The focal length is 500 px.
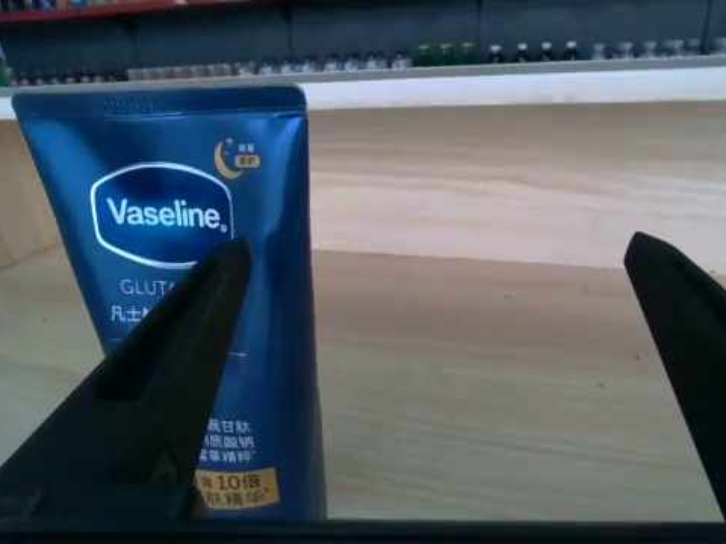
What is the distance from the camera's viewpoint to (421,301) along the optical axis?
41.2 cm

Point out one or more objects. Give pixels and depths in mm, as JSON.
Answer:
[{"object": "tube", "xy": [164, 166], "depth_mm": 136}]

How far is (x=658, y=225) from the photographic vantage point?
39.1 cm

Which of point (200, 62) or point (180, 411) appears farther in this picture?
point (200, 62)

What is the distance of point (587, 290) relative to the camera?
0.397 m

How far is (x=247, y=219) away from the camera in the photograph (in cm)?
13.5

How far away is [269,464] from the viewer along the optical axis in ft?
0.528

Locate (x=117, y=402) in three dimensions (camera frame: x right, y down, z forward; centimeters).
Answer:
(-3.7, 2.0, 7.8)

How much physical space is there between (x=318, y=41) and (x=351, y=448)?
1941 millimetres

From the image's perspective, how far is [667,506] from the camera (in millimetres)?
221

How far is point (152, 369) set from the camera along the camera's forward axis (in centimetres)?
8.6

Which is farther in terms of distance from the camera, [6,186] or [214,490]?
[6,186]

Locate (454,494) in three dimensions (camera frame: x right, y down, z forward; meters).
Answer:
(0.046, 0.112, 0.244)

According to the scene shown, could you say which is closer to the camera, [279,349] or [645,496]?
[279,349]

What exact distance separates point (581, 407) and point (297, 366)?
208mm

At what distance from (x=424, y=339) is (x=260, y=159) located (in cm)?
25.9

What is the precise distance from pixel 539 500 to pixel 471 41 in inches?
71.26

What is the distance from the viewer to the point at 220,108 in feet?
0.417
